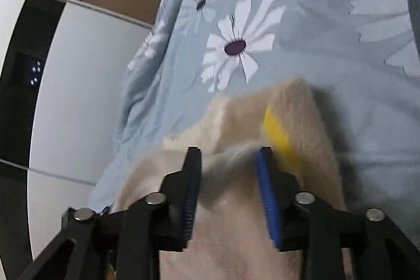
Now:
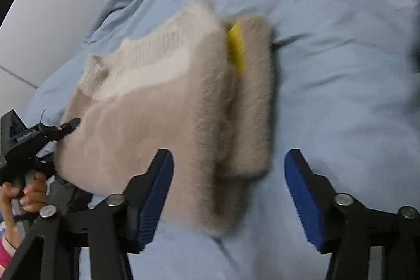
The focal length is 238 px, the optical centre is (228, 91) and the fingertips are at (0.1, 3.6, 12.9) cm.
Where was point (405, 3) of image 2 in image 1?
[419, 67]
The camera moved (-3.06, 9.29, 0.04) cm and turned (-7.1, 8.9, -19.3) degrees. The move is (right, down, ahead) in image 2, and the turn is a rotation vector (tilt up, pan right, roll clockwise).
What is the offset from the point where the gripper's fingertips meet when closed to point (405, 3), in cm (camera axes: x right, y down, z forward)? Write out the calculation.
Same point in image 1: (419, 67)
Lens distortion: too large to triangulate
Estimated depth ≈ 17.2 cm
Right of the camera ≈ 17.2 cm
Down from the camera ≈ -8.5 cm
Offset = (right, down, depth) − fingertips = (17.2, -8.5, 17.2) − (0.1, 3.6, 12.9) = (17.1, -12.1, 4.3) cm
Between the fingers? no
